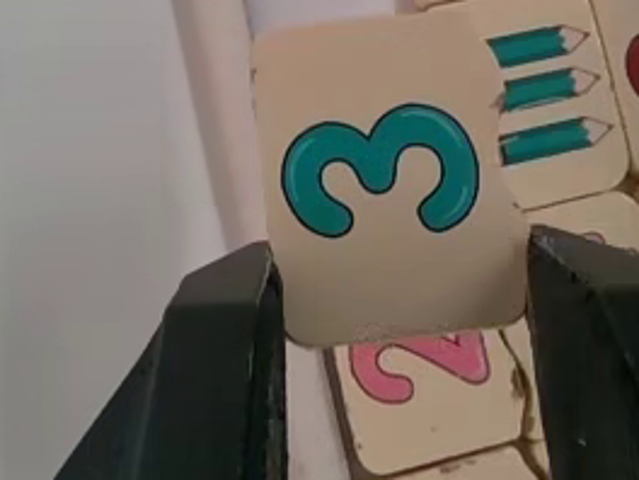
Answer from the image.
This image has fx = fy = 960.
depth from camera for the held tile at pixel 381,175
A: 2.5cm
B: 1.3cm
C: 4.9cm
D: 9.7cm
-> D
Estimate how far pixel 514,410 lies from the held tile at pixel 381,175 in the physical scene.
A: 1.7cm
B: 3.5cm
C: 7.0cm
D: 0.8cm
-> C
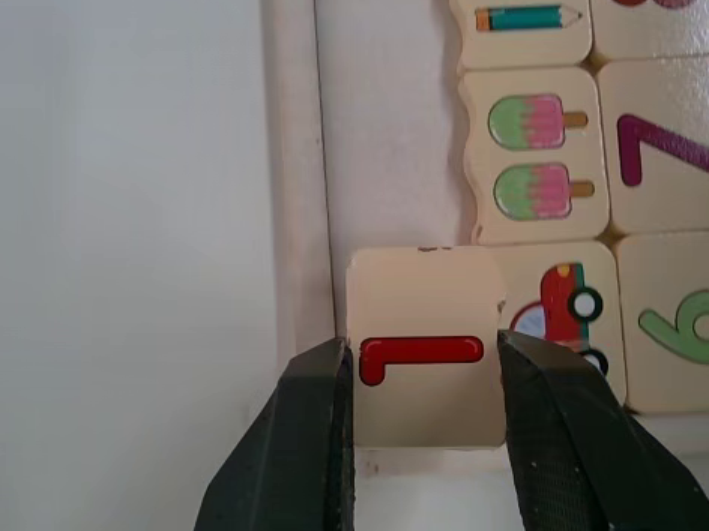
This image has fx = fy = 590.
depth from camera for the puzzle board at pixel 290,158
A: 12.1cm
B: 6.1cm
-> A
Estimate how far pixel 499,48 lies from the puzzle board at pixel 290,158 in the physical scene.
A: 4.8cm
B: 2.4cm
-> A
